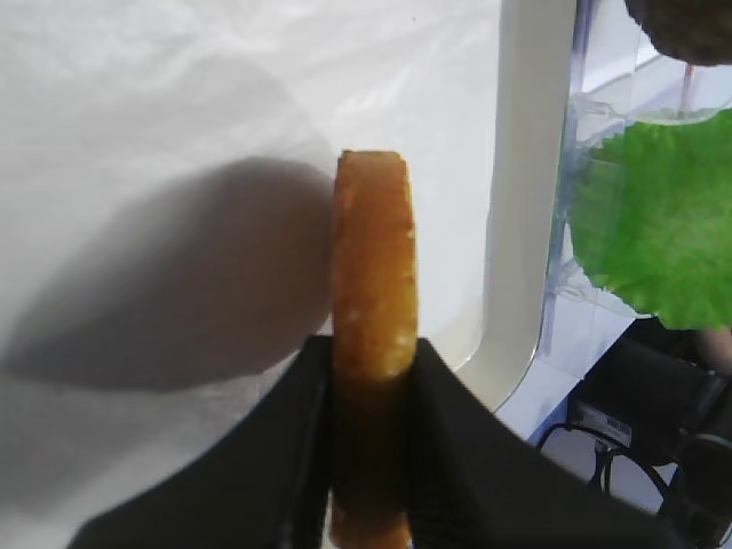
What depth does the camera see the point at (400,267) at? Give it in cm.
It's 10 cm away.

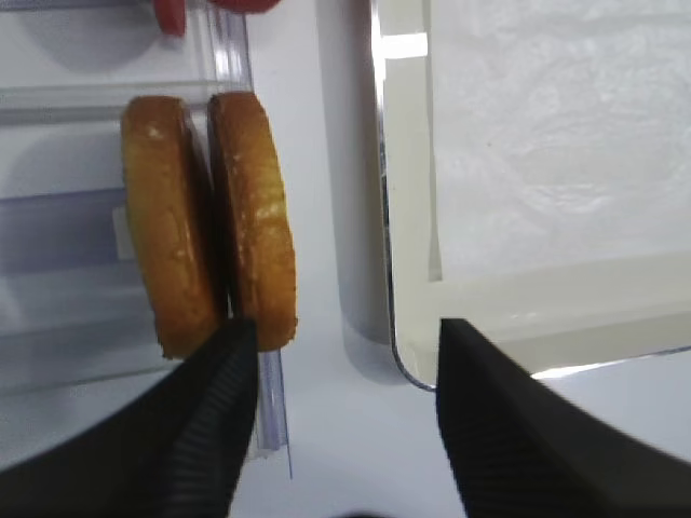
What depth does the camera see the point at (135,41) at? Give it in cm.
It's 23 cm away.

